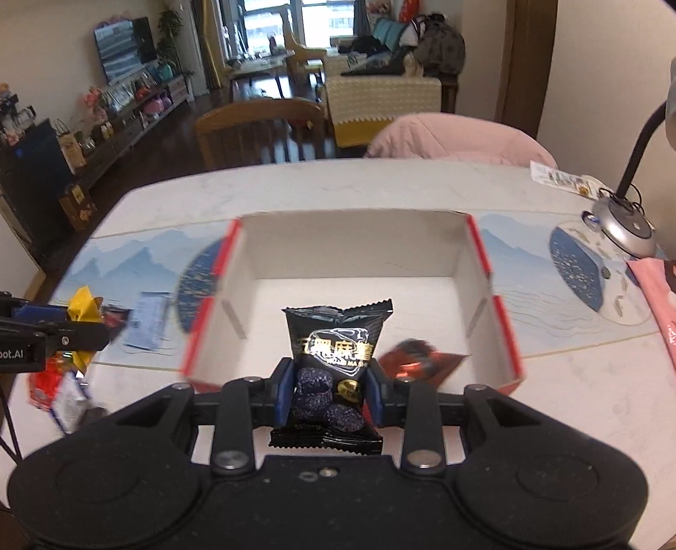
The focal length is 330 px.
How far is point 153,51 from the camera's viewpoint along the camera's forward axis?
3.043 meters

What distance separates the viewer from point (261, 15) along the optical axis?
11.688 feet

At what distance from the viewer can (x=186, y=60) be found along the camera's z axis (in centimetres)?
354.9

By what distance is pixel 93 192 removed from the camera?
89.54 inches

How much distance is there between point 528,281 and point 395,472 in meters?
0.460

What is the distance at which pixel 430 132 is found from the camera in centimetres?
78.0

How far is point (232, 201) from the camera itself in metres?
0.593

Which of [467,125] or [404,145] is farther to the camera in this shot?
[404,145]

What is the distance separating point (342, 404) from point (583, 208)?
702 mm

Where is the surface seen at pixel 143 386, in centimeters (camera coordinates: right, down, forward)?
(-24.4, 13.8, 34.2)

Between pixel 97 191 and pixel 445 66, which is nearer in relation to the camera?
pixel 445 66

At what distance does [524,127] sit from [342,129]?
138.5 cm

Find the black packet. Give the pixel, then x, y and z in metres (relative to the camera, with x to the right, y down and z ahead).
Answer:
(336,350), at (0.000, 0.032, 0.136)

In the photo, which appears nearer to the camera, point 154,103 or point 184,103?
point 154,103

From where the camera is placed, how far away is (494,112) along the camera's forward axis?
6.200 feet

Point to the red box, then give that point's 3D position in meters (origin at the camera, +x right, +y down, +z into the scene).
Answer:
(498,323), at (0.144, 0.042, 0.267)

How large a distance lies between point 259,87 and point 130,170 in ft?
6.842

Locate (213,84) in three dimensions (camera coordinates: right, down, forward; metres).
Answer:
(-1.834, -2.883, 4.058)

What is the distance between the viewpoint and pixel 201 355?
26.7 centimetres
